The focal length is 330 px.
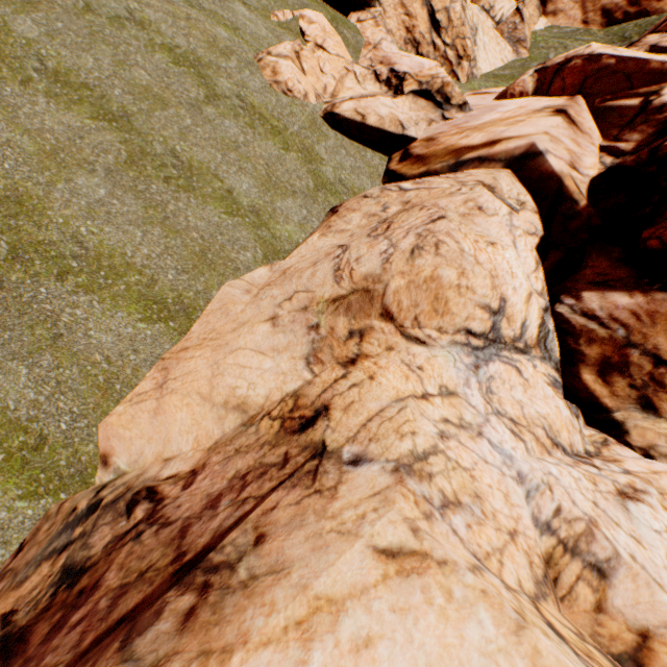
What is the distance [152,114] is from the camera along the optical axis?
7949 mm

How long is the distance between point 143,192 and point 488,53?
828 inches

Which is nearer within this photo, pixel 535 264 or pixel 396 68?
pixel 535 264

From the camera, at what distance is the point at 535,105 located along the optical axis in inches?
435

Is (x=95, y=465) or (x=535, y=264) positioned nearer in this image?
(x=95, y=465)

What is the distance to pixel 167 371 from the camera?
598cm

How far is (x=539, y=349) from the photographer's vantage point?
6129mm

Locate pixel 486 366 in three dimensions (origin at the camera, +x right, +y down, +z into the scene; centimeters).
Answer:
(248, 53, 541)

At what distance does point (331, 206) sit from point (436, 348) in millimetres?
5730

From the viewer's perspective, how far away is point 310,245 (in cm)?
795

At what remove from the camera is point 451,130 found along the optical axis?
417 inches

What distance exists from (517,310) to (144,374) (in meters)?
6.73

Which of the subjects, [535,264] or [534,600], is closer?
[534,600]

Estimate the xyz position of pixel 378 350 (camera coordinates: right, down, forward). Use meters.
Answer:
(0.76, 0.29, 5.59)

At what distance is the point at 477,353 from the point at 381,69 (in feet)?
39.0

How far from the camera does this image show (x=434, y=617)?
201 cm

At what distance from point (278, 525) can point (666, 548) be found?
4446mm

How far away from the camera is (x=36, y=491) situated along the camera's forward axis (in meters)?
5.07

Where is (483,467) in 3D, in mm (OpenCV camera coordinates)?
(1731, 1550, 3859)

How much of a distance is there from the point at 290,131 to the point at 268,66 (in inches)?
101

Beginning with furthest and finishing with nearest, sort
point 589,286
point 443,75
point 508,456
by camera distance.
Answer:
point 443,75, point 589,286, point 508,456

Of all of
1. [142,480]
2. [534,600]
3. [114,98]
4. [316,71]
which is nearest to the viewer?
[534,600]

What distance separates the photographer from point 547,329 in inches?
245
